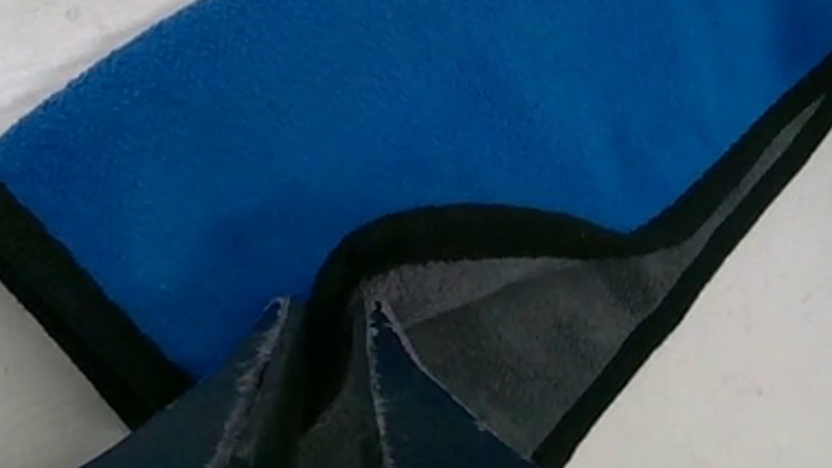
Q1. Tell me the along-axis distance from the gripper's tips to the blue towel @ column 475, row 51.
A1. 8.6 cm

Q2. Estimate the left/right move needed to align the gripper with the blue towel @ column 475, row 51.
A2. right: 3.3 cm

